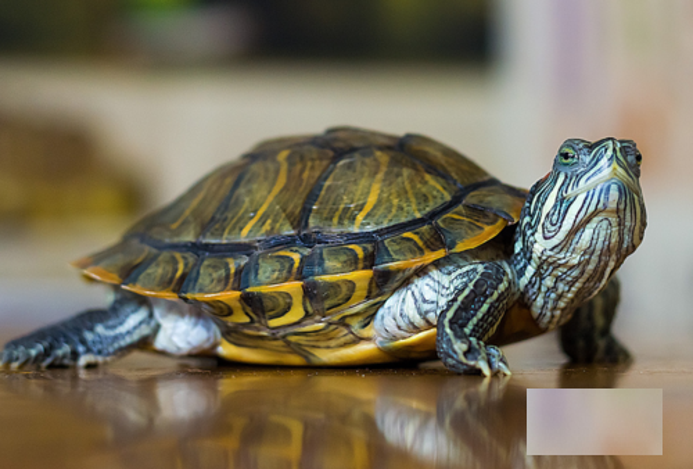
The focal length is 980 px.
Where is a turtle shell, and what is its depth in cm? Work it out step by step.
Location: (308, 240)
Edge pixels: (88, 274), (520, 190)
Size in the image = √((520 − 88)² + (274 − 190)²) = 440 px
Physical size ≈ 15.0 cm
Depth = focal length × physical size / size in the image = 980 × 15.0 / 440 = 33.4 cm
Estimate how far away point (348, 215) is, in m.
0.327
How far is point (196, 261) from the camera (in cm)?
33.8
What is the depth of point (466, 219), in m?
0.317
